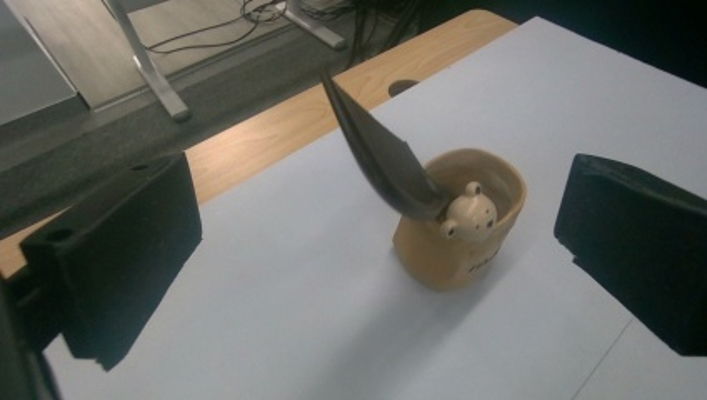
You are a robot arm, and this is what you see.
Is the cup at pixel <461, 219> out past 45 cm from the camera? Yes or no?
no
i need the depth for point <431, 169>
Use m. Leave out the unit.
0.253
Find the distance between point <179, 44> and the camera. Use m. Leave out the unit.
1.663
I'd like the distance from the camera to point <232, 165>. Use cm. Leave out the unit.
38.4
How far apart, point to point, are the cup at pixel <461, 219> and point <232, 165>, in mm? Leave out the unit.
267
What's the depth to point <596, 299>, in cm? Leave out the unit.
27.3
